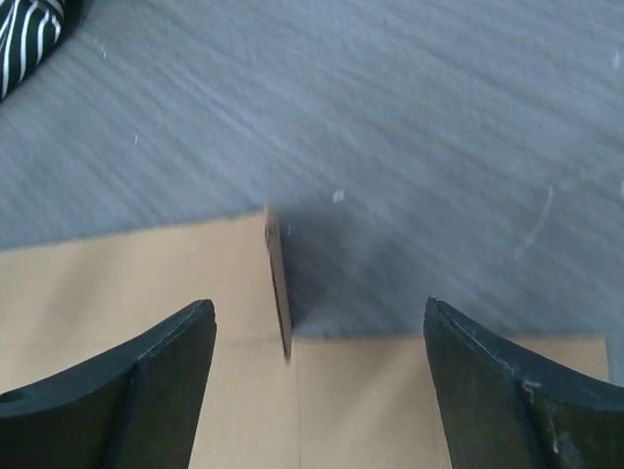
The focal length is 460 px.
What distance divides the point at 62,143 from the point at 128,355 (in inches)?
9.67

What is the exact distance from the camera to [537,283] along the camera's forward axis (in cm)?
17.2

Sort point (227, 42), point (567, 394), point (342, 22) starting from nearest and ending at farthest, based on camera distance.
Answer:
point (567, 394)
point (342, 22)
point (227, 42)

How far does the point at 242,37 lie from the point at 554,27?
0.495 feet

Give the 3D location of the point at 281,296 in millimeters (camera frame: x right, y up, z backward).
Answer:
(-14, -29, -212)

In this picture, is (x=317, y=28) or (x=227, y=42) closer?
(x=317, y=28)

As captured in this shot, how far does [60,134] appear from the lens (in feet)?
0.970

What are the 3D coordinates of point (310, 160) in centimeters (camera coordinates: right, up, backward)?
(-0.1, 3.5, -22.0)

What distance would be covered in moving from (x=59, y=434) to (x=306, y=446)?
0.154 metres

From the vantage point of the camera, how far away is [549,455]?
0.065 metres

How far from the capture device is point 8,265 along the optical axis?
298 mm

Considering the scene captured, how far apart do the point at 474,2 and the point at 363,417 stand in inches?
7.30

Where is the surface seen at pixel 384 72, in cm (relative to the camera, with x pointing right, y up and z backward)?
(3.3, 7.4, -21.1)

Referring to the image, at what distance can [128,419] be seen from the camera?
0.280 feet

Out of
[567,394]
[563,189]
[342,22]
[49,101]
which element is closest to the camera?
[567,394]

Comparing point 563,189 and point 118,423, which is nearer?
point 118,423

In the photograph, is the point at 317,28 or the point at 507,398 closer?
the point at 507,398

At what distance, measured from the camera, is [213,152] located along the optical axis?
24.4 cm

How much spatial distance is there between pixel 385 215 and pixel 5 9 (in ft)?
0.933

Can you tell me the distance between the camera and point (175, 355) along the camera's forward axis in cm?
11.2

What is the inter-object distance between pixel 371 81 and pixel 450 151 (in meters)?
0.051

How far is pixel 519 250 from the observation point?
6.96 inches

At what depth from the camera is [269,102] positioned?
0.234 metres
